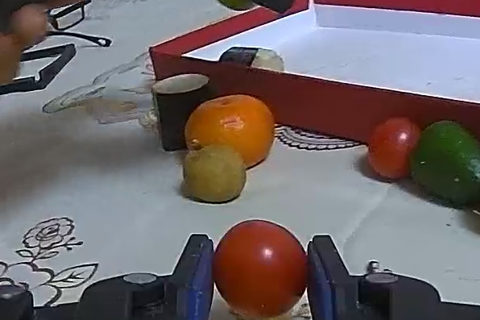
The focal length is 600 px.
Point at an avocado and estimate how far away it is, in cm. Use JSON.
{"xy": [451, 167], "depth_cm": 23.4}
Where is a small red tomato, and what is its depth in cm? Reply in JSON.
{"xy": [393, 141], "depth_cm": 26.3}
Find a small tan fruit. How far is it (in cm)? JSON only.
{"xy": [214, 171], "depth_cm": 26.5}
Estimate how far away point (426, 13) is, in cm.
45.5
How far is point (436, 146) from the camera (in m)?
0.241
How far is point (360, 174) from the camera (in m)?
0.277
